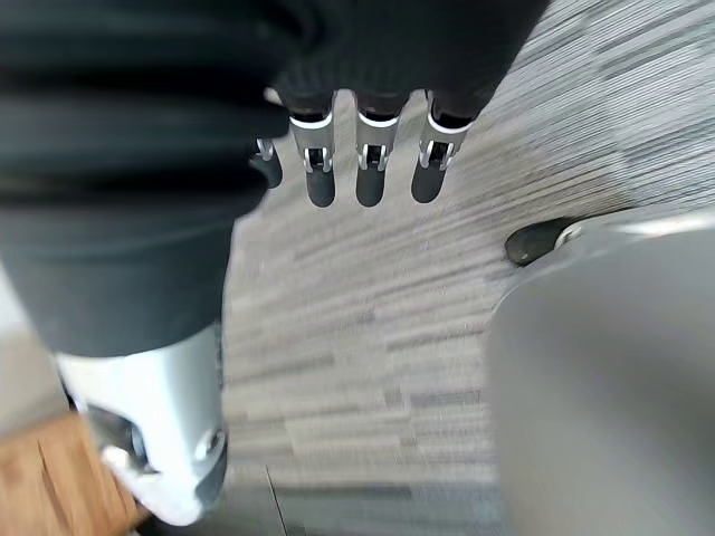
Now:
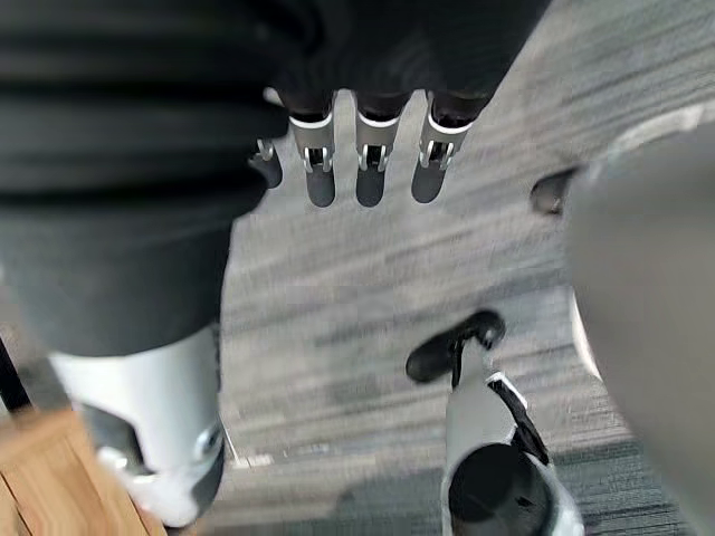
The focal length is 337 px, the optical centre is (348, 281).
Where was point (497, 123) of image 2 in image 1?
[431, 210]
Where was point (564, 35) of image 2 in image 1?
[491, 134]
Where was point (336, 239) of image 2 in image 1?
[308, 294]
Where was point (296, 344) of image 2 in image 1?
[279, 373]
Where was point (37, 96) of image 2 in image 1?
on the gripper
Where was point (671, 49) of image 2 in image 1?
[597, 145]
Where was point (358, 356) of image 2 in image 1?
[321, 390]
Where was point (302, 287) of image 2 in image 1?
[284, 328]
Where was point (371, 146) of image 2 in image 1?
on the gripper
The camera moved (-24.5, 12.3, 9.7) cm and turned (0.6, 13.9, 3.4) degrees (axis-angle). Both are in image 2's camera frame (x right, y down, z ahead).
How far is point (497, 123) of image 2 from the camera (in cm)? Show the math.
In image 1: (431, 210)
Lens distortion: small
Without the rotation = (431, 210) rotated by (-0.6, -13.9, -3.4) degrees = (343, 213)
Shift in x = 343 - 497 = -154 px
Pixels from centre = 343 - 348 = -5 px
Depth = (focal length * move right - pixels from centre * move ahead) / shift = (337 * (-24.5) - (-5) * 9.7) / (-154) = (-8256.5 - (-48.5)) / (-154) = -8208 / (-154) = 53.3 cm
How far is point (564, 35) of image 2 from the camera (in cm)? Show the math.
In image 1: (491, 134)
Lens distortion: small
Without the rotation = (491, 134) rotated by (-0.6, -13.9, -3.4) degrees = (394, 142)
Shift in x = 394 - 564 = -170 px
Pixels from centre = 394 - 348 = 46 px
Depth = (focal length * move right - pixels from centre * move ahead) / shift = (337 * (-24.5) - 46 * 9.7) / (-170) = (-8256.5 - 446.2) / (-170) = -8702.7 / (-170) = 51.2 cm
